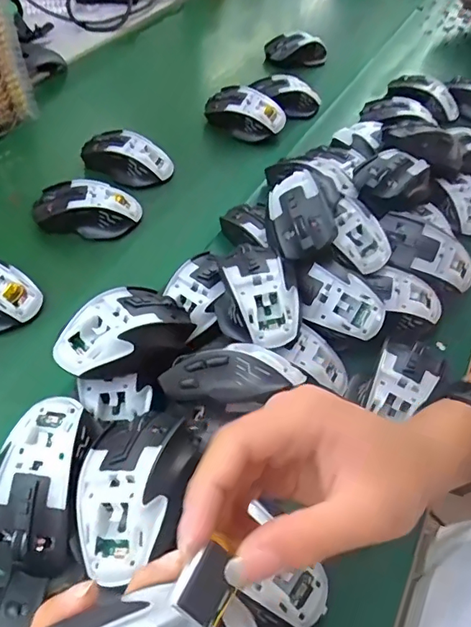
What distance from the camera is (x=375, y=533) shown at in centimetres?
20.9

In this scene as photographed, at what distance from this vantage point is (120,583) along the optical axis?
0.943 ft

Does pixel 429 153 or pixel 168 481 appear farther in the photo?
pixel 429 153

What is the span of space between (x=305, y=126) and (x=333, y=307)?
421 millimetres

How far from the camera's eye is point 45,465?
1.085 feet

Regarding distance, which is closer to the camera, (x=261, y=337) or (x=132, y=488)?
(x=132, y=488)

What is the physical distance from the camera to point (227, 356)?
36.3 cm

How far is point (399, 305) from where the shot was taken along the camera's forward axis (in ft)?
1.523

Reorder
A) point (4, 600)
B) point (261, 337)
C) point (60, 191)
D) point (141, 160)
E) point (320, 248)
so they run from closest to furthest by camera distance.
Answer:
point (4, 600), point (261, 337), point (320, 248), point (60, 191), point (141, 160)

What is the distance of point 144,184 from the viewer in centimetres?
61.5

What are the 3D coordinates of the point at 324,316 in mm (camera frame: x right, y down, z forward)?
(81, 3, 445)

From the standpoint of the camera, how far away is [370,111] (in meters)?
0.721

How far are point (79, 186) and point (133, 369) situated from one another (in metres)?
0.269

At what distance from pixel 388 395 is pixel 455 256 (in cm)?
19.1

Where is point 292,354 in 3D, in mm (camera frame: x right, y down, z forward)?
(49, 35, 416)

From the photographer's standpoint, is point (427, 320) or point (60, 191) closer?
point (427, 320)

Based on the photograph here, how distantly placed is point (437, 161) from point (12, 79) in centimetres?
55.6

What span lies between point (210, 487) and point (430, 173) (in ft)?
1.768

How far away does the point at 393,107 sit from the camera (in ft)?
2.350

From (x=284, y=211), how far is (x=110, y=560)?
12.72 inches

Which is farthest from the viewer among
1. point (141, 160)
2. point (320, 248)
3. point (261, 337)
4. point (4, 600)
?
point (141, 160)

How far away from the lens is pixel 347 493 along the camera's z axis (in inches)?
8.23

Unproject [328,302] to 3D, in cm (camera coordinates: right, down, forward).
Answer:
(8.5, -1.1, 44.5)
